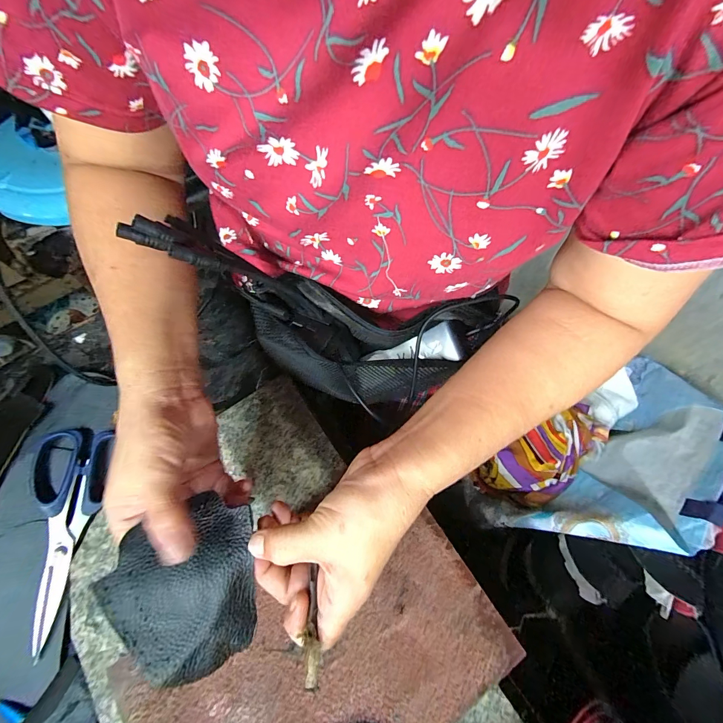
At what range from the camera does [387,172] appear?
0.19 metres

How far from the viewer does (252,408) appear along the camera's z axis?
37.0 cm

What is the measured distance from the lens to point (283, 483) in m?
0.34

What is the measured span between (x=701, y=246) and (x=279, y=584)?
296 mm

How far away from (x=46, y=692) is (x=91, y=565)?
0.322ft

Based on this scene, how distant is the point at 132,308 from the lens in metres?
0.25

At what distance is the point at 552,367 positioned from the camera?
24.0 centimetres

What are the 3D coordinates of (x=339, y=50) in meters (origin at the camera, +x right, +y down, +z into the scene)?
(-0.009, -0.127, 0.142)

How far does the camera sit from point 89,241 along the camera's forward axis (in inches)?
10.37

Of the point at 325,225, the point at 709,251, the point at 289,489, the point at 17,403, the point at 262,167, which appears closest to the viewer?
the point at 709,251

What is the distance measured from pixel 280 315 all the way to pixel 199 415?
115 millimetres

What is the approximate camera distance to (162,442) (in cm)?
21.9

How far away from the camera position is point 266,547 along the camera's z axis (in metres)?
0.21

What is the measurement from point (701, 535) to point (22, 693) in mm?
680

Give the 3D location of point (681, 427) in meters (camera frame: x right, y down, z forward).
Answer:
(0.448, 0.092, 0.488)

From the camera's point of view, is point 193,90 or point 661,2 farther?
point 193,90

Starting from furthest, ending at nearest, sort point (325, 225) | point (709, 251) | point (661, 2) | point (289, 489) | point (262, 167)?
point (289, 489) > point (325, 225) > point (262, 167) > point (709, 251) > point (661, 2)

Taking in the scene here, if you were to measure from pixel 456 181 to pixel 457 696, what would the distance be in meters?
0.36

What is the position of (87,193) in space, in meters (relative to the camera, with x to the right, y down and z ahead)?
(-0.206, -0.126, 0.261)

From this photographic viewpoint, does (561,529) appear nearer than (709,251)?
No

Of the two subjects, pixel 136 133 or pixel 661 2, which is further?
pixel 136 133

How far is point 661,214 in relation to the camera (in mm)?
167

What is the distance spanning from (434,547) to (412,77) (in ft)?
1.06
